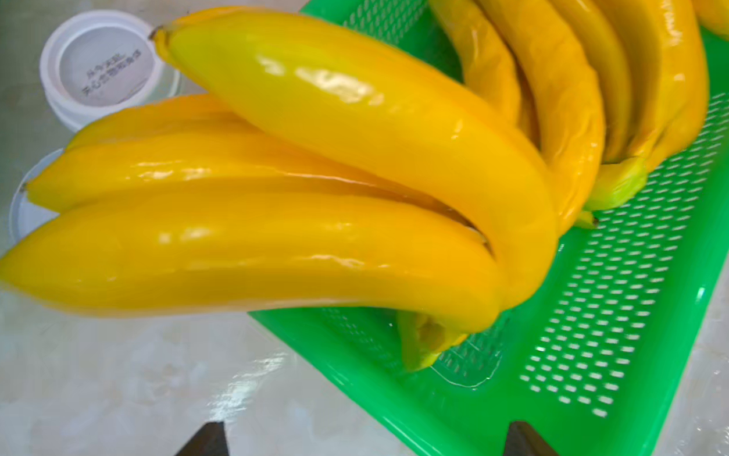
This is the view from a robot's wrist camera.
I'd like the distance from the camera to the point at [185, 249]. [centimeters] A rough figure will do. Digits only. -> 12
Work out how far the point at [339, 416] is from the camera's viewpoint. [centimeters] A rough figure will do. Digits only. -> 26
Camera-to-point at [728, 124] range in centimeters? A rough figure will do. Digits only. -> 25
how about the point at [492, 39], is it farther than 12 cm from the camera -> Yes
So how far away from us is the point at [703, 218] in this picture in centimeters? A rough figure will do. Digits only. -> 23
